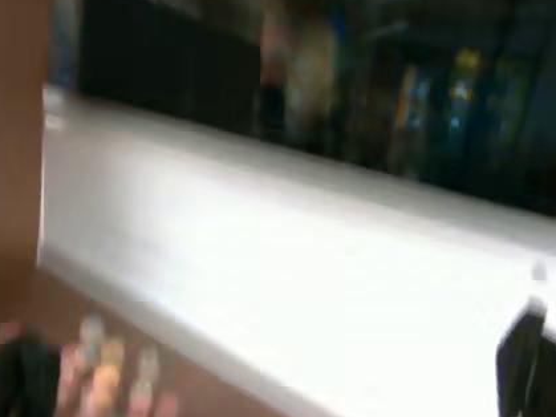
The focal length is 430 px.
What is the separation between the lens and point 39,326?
79.7 centimetres

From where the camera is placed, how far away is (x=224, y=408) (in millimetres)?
710

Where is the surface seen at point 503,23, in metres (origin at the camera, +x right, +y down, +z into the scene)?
(1.055, -0.868, 2.037)

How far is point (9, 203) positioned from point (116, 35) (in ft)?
1.830

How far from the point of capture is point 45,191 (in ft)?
3.498

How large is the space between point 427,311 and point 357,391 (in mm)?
181

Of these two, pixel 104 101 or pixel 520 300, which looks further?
pixel 104 101

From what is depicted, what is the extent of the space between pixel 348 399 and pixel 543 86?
189.7 centimetres

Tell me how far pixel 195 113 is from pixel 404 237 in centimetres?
120.1

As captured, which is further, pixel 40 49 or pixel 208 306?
pixel 40 49

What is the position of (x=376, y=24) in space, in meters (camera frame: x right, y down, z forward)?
(0.521, -0.978, 2.290)

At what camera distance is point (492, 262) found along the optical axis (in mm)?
584

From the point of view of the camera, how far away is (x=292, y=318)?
0.744m

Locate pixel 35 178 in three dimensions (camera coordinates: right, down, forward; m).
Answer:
(-0.623, -0.076, 1.068)

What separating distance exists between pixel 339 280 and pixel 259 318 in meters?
0.174

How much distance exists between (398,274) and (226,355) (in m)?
0.377

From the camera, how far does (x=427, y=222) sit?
619mm

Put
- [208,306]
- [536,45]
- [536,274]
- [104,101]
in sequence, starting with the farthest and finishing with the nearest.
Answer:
[536,45], [104,101], [208,306], [536,274]

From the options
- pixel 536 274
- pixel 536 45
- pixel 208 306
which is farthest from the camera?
pixel 536 45

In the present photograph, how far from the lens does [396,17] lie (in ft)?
7.374

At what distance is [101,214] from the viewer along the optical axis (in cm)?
96.4

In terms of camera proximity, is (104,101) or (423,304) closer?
(423,304)

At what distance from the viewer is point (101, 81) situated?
1.201 meters
